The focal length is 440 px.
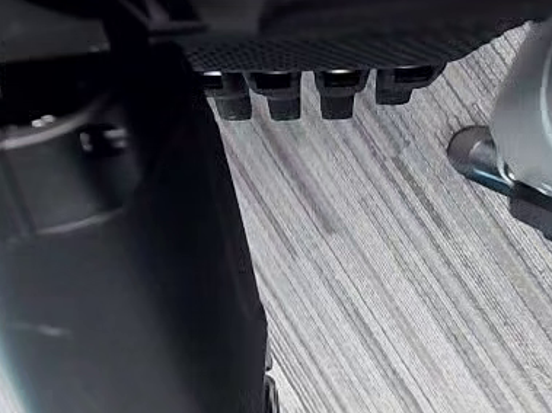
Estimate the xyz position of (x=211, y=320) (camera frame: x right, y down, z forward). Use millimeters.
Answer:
(-9, 17, 66)

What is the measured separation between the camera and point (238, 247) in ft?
0.243

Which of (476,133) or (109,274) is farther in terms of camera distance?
(476,133)

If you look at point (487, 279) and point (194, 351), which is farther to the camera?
point (487, 279)

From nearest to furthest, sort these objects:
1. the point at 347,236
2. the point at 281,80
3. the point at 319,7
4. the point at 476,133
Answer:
the point at 319,7 → the point at 281,80 → the point at 476,133 → the point at 347,236

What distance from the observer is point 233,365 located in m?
0.071

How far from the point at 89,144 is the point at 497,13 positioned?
0.053 meters

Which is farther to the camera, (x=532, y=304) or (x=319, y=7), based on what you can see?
(x=532, y=304)

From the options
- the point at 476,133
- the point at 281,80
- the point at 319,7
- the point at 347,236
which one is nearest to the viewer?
the point at 319,7

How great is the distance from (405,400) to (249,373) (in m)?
0.637

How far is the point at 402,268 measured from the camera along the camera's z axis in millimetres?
607

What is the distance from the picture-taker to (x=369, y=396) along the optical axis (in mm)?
656

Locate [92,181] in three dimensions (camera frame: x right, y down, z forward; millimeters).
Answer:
(-21, -3, 51)

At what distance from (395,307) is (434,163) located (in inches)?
8.25

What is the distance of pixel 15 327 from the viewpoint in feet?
0.188

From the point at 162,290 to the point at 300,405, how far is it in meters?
0.718

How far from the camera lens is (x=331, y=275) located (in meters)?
0.656

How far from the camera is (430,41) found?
0.064 metres

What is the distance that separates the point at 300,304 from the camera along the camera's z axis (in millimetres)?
685

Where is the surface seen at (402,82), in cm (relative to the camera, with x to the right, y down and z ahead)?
(3.1, -3.1, 10.6)

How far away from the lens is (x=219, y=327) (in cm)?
6.8

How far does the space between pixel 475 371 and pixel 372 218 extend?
242mm

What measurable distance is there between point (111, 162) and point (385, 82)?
0.079 metres
